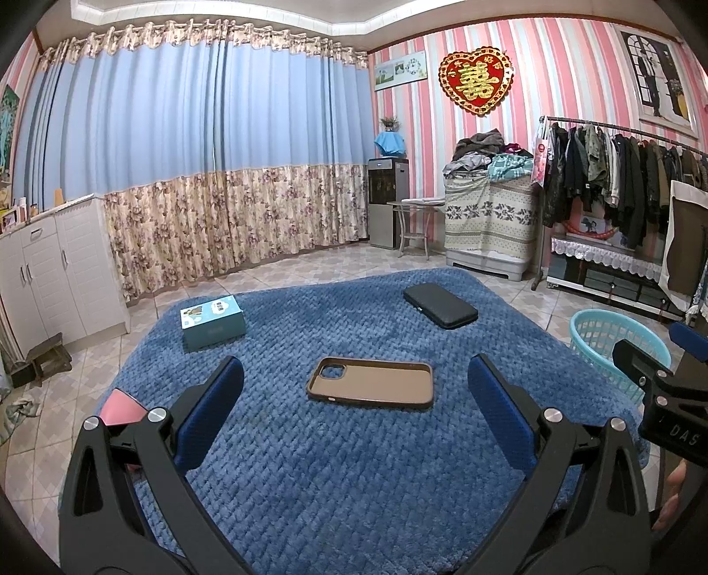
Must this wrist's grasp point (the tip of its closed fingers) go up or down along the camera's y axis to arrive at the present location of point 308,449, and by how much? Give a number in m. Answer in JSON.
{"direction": "down", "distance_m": 0.134}

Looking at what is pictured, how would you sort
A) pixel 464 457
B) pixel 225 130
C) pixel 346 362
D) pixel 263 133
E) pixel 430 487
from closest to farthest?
pixel 430 487 → pixel 464 457 → pixel 346 362 → pixel 225 130 → pixel 263 133

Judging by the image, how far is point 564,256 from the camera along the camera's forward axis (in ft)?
5.440

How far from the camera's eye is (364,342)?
0.419 metres

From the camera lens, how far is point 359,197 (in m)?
3.172

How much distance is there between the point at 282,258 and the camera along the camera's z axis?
2786mm

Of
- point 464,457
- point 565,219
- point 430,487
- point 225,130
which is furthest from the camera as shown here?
point 225,130

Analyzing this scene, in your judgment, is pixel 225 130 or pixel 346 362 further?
pixel 225 130

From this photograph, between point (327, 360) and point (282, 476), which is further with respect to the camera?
point (327, 360)

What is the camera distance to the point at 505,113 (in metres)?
1.918

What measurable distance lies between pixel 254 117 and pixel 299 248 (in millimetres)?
1464

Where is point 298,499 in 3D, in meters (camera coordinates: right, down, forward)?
(-0.048, 0.191, 0.180)

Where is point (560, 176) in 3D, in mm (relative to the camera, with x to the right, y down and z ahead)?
(1431, -729, 1385)

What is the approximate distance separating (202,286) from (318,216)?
4.753ft

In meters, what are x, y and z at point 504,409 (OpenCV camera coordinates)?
(0.050, 0.042, 0.073)

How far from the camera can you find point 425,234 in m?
2.786

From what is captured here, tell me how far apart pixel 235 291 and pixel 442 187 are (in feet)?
7.482

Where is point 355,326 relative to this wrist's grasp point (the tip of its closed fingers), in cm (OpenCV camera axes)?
(0.3, 4.2, 33.8)

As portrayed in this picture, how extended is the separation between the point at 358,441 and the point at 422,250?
278.2 centimetres

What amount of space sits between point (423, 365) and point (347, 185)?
295.2 centimetres

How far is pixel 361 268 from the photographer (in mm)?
2424

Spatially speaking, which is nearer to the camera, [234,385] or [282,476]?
[234,385]

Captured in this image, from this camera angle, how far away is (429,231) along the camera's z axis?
2.846 metres

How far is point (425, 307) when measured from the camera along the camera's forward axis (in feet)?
1.596

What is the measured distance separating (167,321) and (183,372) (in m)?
0.197

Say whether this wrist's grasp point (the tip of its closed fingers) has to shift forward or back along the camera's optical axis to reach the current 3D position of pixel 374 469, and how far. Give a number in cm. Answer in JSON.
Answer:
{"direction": "forward", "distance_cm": 8.0}

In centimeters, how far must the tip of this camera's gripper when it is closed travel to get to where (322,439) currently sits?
17.8
